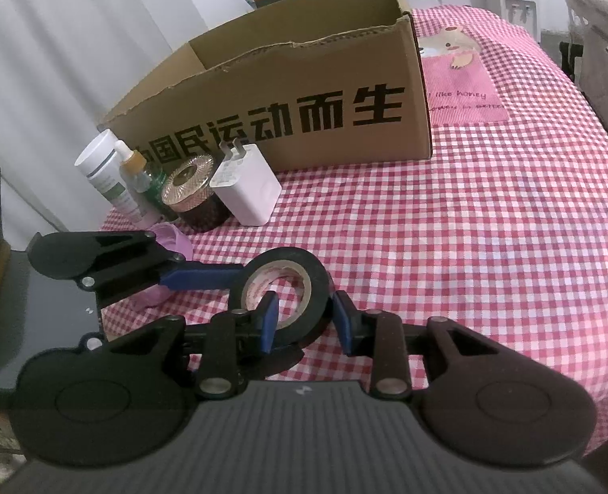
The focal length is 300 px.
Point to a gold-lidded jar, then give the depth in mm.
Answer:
[189,176], 227 mm

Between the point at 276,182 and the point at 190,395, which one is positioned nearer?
the point at 190,395

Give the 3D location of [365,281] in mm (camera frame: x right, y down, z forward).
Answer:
(36, 20, 172)

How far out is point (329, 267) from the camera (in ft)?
0.608

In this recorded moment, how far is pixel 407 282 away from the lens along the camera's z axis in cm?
16.2

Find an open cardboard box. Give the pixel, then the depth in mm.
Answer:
[299,103], 185 mm

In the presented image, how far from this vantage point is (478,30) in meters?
0.274

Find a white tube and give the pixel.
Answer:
[107,172]

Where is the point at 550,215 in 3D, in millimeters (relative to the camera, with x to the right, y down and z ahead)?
(157, -17, 142)

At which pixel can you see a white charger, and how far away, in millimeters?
[247, 188], 203 millimeters

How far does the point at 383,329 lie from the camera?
8.9 centimetres

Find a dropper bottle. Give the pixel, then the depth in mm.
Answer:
(133, 164), 222 mm

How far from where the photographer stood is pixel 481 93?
221 mm

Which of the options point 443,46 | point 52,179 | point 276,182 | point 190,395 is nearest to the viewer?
point 190,395

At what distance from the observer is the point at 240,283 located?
0.173 m

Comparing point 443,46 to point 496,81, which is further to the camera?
point 443,46

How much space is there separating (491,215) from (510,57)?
22.9 centimetres

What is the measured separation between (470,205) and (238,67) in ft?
0.572

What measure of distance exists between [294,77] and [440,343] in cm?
16.7

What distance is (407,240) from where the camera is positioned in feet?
0.574

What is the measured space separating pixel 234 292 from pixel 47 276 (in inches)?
4.27

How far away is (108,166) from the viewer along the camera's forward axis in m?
0.228
